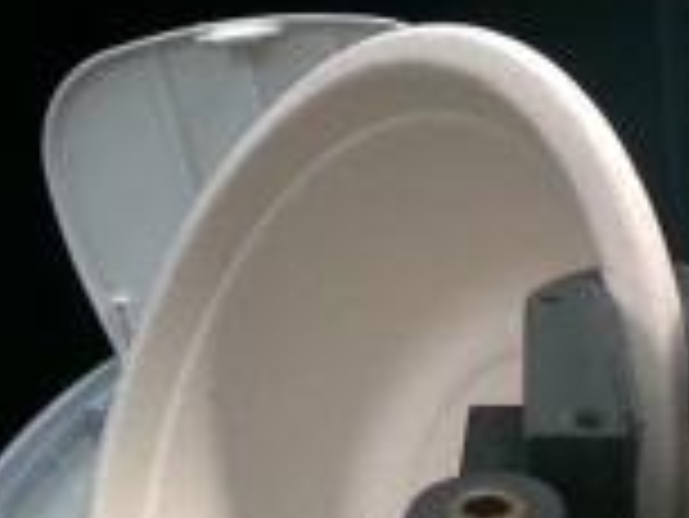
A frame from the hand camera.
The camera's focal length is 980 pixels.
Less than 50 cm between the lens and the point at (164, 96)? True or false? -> true
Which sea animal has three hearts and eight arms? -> An octopus
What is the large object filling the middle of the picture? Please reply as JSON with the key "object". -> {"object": "bowl"}
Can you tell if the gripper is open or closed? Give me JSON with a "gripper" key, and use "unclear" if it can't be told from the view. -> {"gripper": "unclear"}
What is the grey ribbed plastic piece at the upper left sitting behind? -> It is behind the off-white bowl.
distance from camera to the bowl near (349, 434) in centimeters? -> 20.6
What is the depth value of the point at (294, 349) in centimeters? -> 21.0
